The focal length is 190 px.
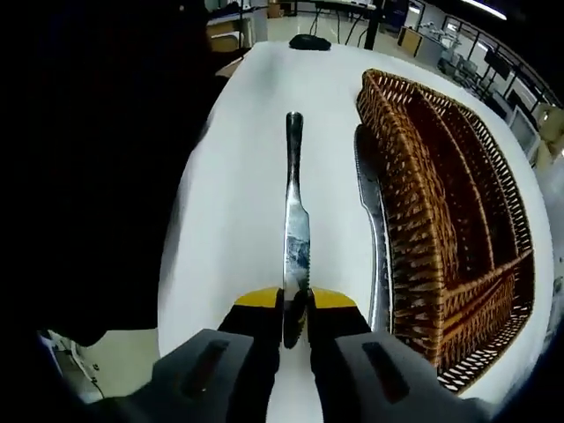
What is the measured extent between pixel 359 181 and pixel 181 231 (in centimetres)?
16.6

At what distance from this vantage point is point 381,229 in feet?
0.469

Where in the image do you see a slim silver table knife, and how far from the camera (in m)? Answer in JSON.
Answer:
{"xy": [295, 220], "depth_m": 0.145}

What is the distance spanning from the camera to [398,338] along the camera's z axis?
0.315 ft

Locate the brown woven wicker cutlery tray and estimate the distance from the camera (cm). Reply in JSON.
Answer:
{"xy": [449, 204], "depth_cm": 14.3}

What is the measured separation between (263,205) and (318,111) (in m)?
0.138

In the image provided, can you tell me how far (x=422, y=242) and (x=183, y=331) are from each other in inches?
7.47

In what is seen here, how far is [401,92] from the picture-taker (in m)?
0.195

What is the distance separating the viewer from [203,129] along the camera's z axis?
0.194m

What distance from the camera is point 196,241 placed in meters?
0.140

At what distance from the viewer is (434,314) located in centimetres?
7.0

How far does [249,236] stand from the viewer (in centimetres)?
14.2

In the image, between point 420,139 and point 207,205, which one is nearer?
point 207,205

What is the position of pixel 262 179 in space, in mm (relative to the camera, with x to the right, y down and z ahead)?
(-26, -24, 164)

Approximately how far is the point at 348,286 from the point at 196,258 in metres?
0.121

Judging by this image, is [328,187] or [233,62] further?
[233,62]

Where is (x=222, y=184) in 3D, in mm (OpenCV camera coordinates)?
(-63, -20, 162)

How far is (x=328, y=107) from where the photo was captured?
21.0 cm

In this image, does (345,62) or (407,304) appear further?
(345,62)
